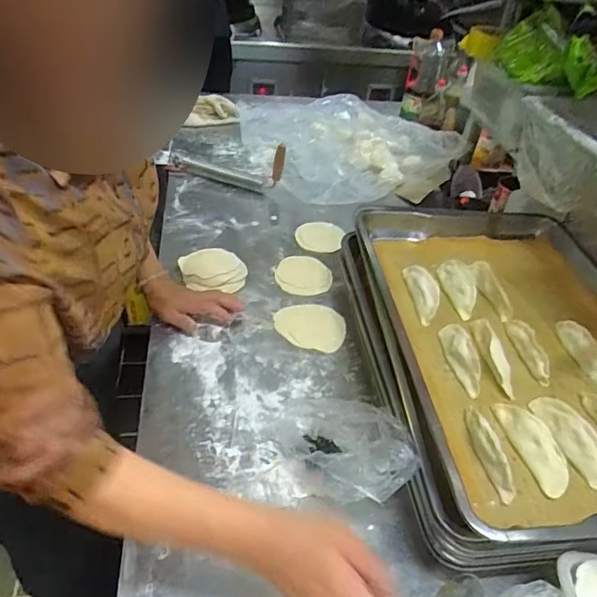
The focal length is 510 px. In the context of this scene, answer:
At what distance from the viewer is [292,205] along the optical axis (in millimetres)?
1150

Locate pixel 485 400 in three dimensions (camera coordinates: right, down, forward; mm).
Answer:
(251, 137, 686)

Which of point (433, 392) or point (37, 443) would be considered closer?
point (37, 443)

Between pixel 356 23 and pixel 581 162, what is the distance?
2.10 meters

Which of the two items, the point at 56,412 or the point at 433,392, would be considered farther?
the point at 433,392

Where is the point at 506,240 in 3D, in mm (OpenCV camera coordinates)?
(378, -106, 927)

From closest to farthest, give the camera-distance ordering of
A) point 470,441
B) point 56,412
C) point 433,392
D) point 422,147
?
1. point 56,412
2. point 470,441
3. point 433,392
4. point 422,147

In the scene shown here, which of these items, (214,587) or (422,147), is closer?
(214,587)

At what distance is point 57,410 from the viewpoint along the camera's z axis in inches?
16.63

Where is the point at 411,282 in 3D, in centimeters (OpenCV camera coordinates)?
(17.9, -2.6, 80.7)

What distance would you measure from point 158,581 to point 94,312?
0.979 feet

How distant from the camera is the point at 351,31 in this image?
2.55 m

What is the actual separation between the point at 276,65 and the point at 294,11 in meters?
0.62

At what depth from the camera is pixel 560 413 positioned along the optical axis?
2.064ft

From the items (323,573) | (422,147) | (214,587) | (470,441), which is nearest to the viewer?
(323,573)

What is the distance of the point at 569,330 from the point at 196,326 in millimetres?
567

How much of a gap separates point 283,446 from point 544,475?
0.32 meters

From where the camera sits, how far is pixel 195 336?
0.81 metres

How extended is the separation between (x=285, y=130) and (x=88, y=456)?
3.753 feet

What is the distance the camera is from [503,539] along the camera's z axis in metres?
0.48

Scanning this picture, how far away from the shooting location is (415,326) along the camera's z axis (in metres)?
0.78

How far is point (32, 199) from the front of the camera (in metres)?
0.43

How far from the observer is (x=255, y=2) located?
256.7cm
